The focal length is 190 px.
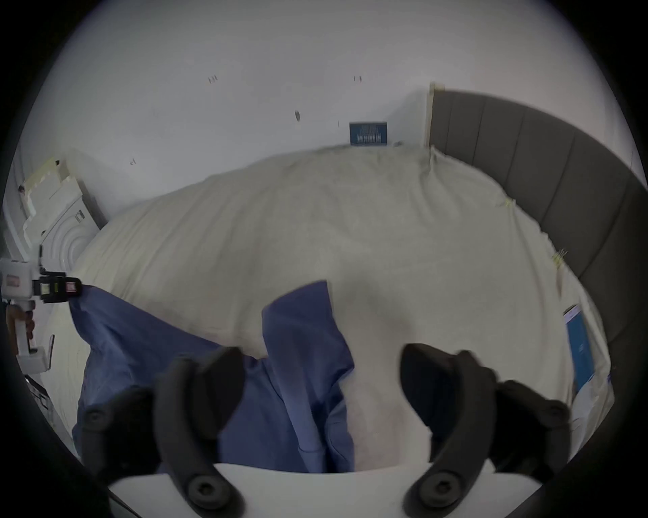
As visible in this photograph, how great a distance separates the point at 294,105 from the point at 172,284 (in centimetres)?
79.3

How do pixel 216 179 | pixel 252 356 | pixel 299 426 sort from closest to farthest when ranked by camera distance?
pixel 299 426
pixel 252 356
pixel 216 179

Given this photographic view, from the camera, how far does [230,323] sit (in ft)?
0.712

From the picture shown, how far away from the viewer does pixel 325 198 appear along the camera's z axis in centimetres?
37.9

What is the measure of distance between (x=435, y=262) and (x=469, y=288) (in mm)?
60

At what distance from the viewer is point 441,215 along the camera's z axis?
30.0 cm

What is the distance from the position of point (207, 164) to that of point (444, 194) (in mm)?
986

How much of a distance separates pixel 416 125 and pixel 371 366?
3.242 ft

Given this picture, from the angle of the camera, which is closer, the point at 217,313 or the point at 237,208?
the point at 217,313

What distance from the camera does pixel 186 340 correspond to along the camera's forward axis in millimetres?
202

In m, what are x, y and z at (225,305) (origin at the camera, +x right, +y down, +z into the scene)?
(-0.135, 0.062, 0.235)

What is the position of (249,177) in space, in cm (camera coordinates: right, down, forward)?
(-23.4, -25.7, 53.9)

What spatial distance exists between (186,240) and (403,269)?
43.1 cm

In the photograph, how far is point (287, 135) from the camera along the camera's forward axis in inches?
28.44

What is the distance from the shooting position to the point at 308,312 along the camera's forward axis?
8.07 inches

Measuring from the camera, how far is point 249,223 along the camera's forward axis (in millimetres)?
354

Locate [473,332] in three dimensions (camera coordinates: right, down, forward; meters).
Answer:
(0.171, 0.084, 0.166)

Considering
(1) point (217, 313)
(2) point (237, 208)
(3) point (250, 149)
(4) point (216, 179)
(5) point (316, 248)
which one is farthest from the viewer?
(3) point (250, 149)

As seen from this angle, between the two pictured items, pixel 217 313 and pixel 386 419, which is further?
pixel 217 313

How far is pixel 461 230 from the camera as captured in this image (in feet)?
0.883

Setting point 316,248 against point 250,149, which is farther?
point 250,149

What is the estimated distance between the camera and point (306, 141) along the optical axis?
75.3cm

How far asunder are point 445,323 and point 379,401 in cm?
11.2
